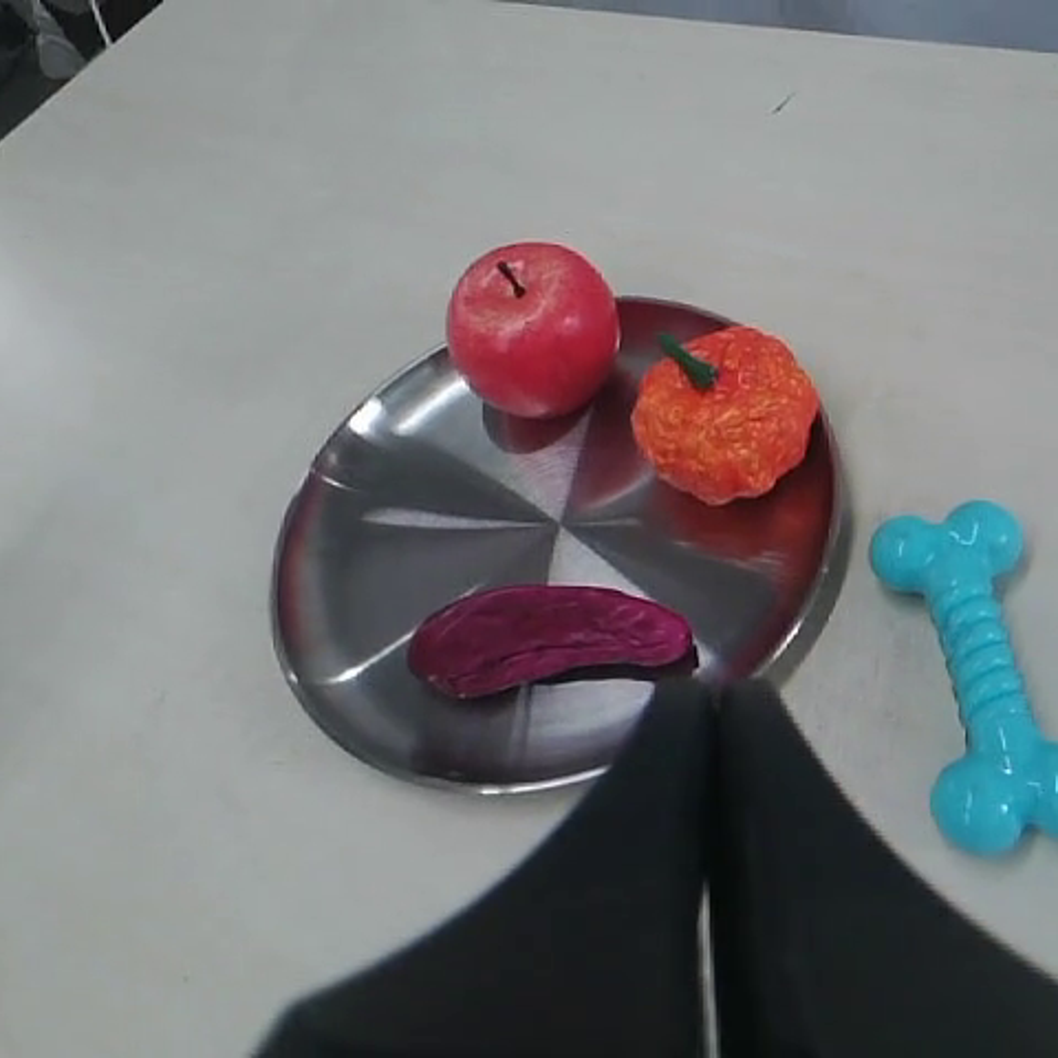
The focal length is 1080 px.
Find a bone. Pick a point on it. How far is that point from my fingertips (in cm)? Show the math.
Where the fingertips would meet: pixel (704, 789), depth ≈ 12.0 cm
Bone: pixel (1017, 781), depth ≈ 36.6 cm
Ahead = object depth − fingertip depth = 36.6 − 12.0 = 24.6 cm
Right of the fingertips ≈ 10.8 cm
Down from the fingertips ≈ 6.6 cm
Straight-line distance = √(ahead² + right² + down²) = √(24.6² + 10.8² + 6.6²) = 27.7 cm
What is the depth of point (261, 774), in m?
0.46
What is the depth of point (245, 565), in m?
0.53
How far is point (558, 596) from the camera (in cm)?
44.0
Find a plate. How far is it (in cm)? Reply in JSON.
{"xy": [439, 497], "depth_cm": 52.2}
